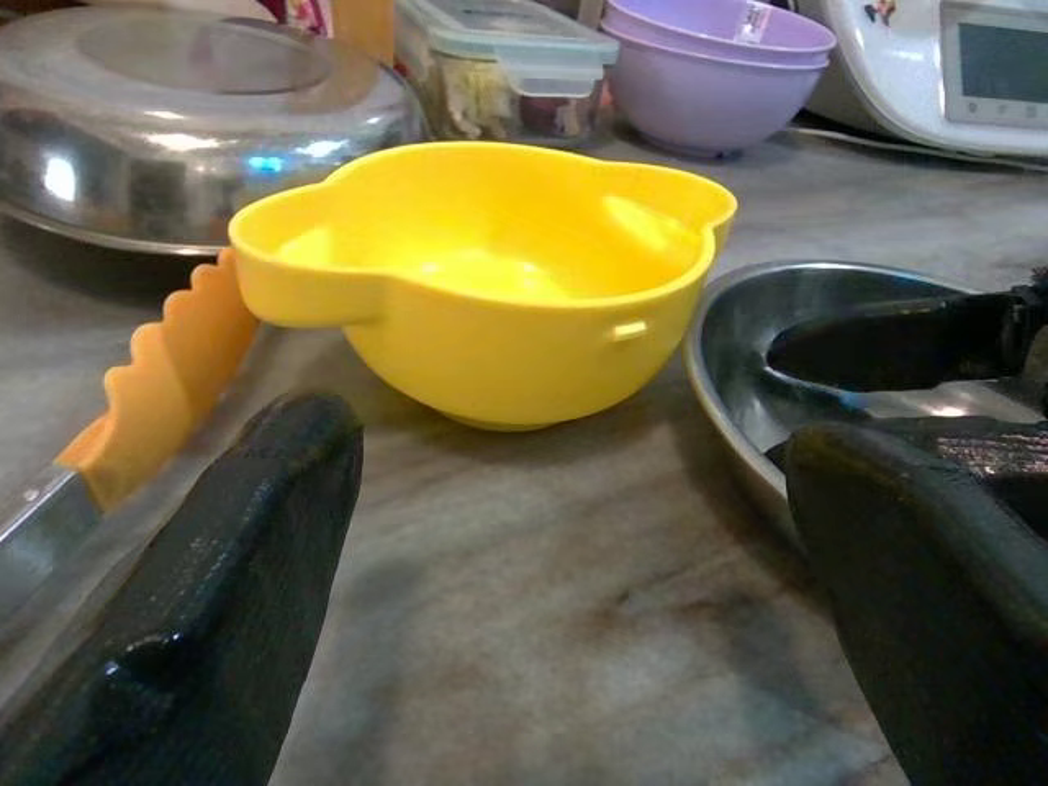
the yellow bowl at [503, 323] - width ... 10.7 cm
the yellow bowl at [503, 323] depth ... 14.4 cm
